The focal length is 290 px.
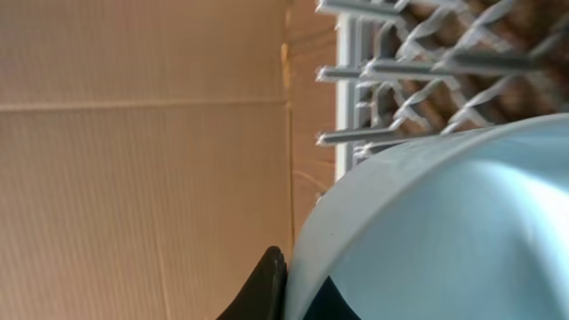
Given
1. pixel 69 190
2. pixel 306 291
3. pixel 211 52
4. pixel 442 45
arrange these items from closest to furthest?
1. pixel 306 291
2. pixel 442 45
3. pixel 69 190
4. pixel 211 52

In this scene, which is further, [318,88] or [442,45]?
[318,88]

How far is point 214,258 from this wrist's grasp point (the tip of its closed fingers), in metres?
0.399

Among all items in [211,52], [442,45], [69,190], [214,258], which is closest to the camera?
[442,45]

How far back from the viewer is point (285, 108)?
47.4cm

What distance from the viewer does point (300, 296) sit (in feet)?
0.212

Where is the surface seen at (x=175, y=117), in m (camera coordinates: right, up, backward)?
(-0.154, 0.059, -0.400)

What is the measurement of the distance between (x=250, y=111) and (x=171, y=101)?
4.54 inches

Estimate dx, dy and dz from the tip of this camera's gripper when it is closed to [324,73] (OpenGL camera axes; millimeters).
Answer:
(31, 103, -134)

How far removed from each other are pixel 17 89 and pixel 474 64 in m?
0.433

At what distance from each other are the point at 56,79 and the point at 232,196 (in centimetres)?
26.8

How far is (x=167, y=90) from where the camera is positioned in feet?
1.279

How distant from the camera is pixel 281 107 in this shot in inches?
18.52

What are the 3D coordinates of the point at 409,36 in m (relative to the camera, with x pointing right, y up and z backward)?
(0.100, 0.100, -0.233)

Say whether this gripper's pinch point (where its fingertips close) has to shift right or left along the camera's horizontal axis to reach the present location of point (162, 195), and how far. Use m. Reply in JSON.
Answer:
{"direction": "left", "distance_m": 0.175}

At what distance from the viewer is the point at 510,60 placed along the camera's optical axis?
16.0 centimetres

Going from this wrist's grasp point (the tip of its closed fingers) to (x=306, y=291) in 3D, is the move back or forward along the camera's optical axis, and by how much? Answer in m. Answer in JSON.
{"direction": "back", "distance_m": 0.031}

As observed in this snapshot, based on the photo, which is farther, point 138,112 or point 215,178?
point 215,178

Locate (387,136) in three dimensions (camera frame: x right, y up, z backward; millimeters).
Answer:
(95, 23, -272)

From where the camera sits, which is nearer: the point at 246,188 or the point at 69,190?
the point at 69,190

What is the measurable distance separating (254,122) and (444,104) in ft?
0.927

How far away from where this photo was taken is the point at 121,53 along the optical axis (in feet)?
1.180

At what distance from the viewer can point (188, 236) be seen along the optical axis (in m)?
0.433

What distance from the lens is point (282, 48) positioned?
17.90 inches

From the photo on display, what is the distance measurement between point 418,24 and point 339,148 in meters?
0.141

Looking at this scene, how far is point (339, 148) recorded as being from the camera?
0.326 m
